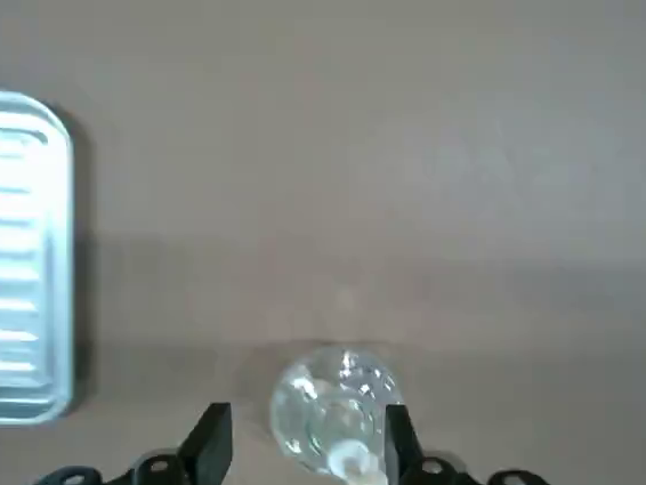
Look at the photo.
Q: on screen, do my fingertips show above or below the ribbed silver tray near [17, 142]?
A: below
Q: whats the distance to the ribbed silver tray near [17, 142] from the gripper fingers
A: 24.7 centimeters
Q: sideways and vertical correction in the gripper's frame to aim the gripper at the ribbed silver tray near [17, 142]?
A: left: 18.2 centimeters / up: 11.9 centimeters
